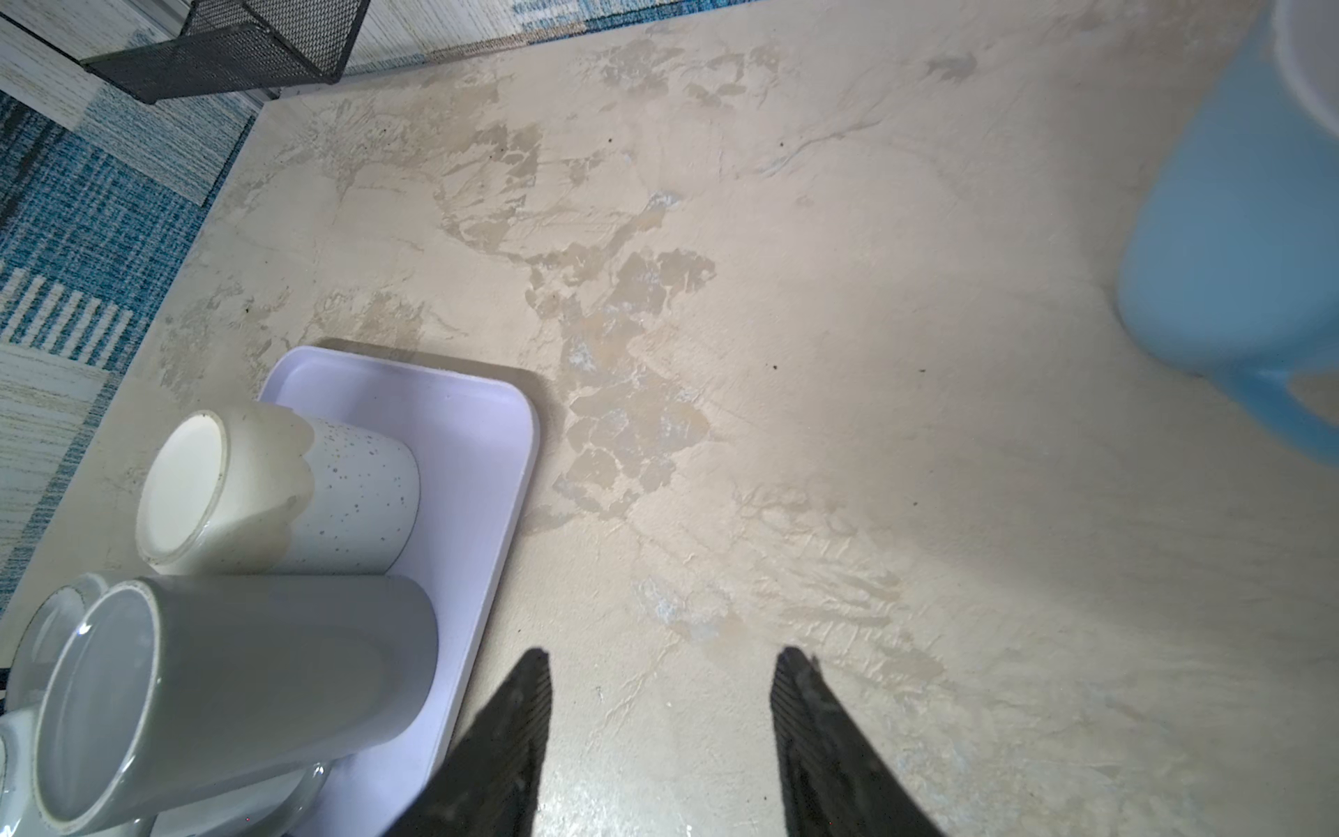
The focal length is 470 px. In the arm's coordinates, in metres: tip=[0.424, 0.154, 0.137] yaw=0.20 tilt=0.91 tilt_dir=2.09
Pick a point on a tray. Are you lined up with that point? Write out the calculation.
Tray: at (467, 423)
Spot straight below the gripper: (763, 645)
Offset right in the image ~ -0.170 m
Offset up in the image ~ 0.115 m
Image right, in the arm's axes = (cos(yaw), sin(yaw)) = (cos(0.20), sin(0.20)) = (0.980, 0.199)
Image up, in the arm's axes = (-sin(yaw), cos(yaw)) = (-0.199, 0.980)
Move = offset right * image right + offset up * image up = -0.170 * (0.980, 0.199) + 0.115 * (-0.199, 0.980) = (-0.189, 0.079) m
Goal = tip + move = (0.424, 0.154) + (-0.189, 0.079) = (0.235, 0.233) m
Distance to move = sqrt((-0.189)**2 + 0.079**2) = 0.205 m
Lined up (within 0.02 m)? 0.205 >= 0.02, so no
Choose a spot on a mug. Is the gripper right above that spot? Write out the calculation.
Mug: at (281, 492)
Spot straight below the gripper: (763, 645)
Offset right in the image ~ -0.205 m
Offset up in the image ~ 0.063 m
Image right, in the arm's axes = (cos(yaw), sin(yaw)) = (cos(0.20), sin(0.20)) = (0.980, 0.199)
Image up, in the arm's axes = (-sin(yaw), cos(yaw)) = (-0.199, 0.980)
Move = offset right * image right + offset up * image up = -0.205 * (0.980, 0.199) + 0.063 * (-0.199, 0.980) = (-0.213, 0.021) m
Goal = tip + move = (0.424, 0.154) + (-0.213, 0.021) = (0.211, 0.175) m
Distance to move = sqrt((-0.213)**2 + 0.021**2) = 0.214 m
Lined up (within 0.02 m)? 0.214 >= 0.02, so no
